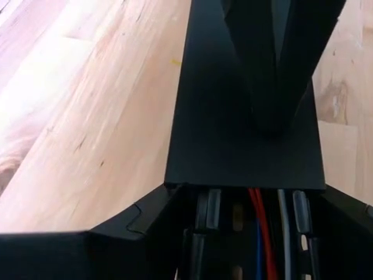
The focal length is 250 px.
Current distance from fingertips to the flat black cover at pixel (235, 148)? The distance separating the flat black cover at pixel (235, 148) from the fingertips is 2.7 cm.
